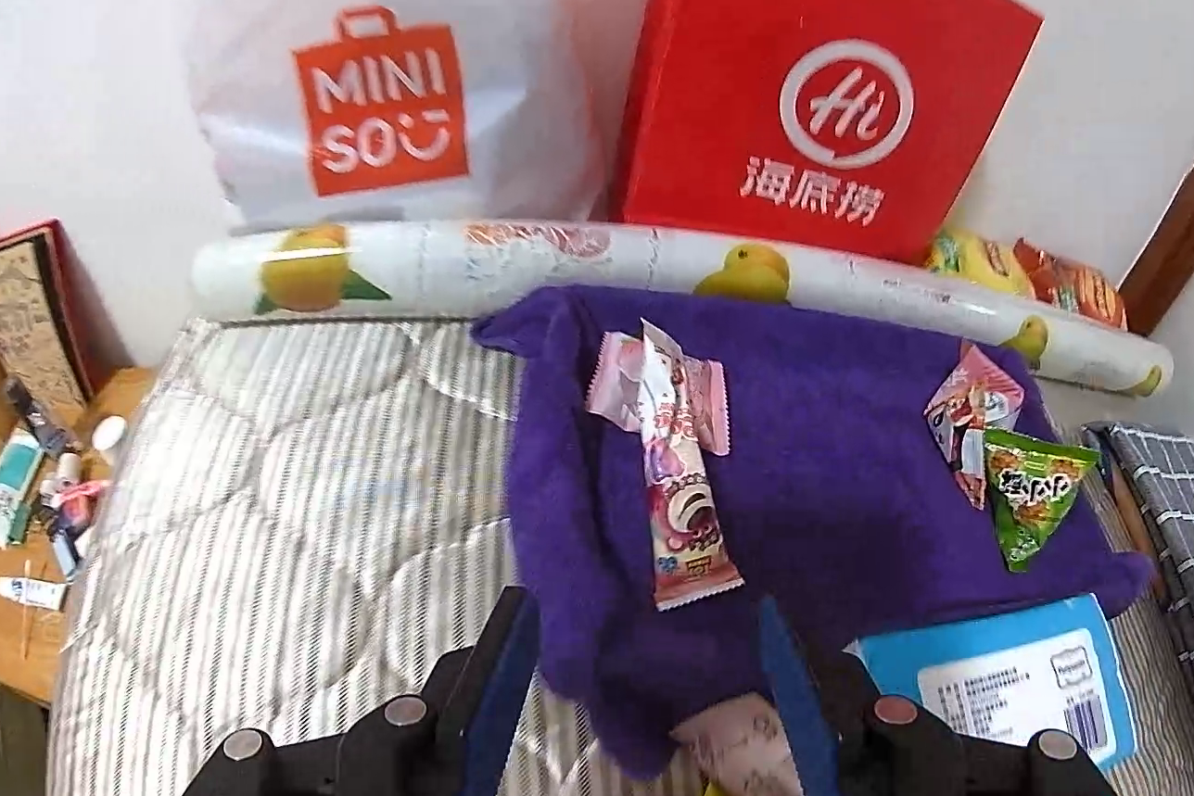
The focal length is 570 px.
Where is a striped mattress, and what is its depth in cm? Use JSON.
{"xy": [306, 525], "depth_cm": 22.2}
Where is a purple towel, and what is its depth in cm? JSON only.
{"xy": [846, 517], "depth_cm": 28.0}
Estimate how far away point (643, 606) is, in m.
0.22
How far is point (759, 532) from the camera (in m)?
0.27
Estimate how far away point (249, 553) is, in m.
0.21
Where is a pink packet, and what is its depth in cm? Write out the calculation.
Location: (692, 567)
Opposite edges: (640, 370), (700, 596)
Apparent span = √((700 − 640)² + (596 − 370)²) = 234 px
Real span ≈ 10.1 cm
Depth = focal length × real span ÷ apparent span = 570 × 10.1 ÷ 234 = 24.6 cm
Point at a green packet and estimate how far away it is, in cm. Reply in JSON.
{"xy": [1032, 475], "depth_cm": 26.7}
